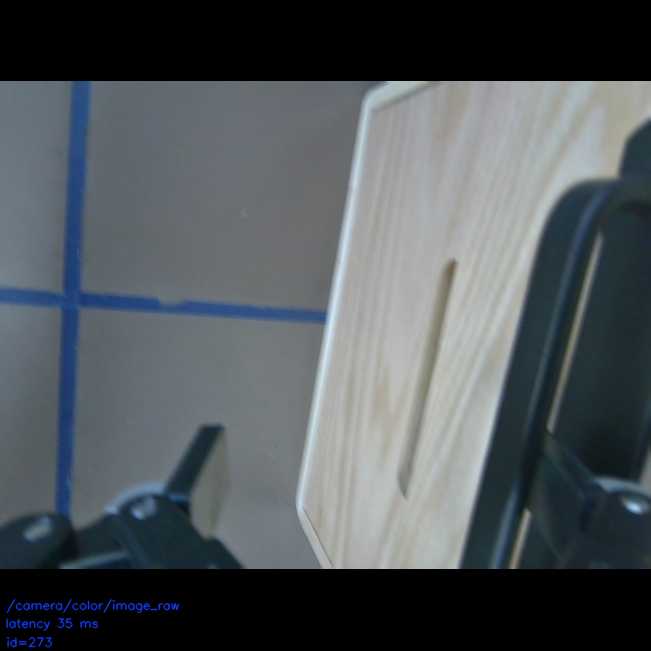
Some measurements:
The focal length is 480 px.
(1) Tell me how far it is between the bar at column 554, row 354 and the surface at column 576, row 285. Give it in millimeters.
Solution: 17 millimeters.
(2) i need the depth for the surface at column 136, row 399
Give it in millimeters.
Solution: 338 millimeters.
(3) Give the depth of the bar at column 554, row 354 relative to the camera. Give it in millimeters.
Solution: 115 millimeters.
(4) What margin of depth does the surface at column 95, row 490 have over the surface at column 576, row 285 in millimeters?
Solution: 228 millimeters.
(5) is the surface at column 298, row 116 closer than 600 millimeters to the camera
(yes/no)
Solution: Yes.
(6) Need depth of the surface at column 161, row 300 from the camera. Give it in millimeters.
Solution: 328 millimeters.
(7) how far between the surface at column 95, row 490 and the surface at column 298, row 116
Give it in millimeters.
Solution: 303 millimeters.
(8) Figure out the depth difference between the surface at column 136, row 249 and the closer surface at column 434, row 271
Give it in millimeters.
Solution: 80 millimeters.
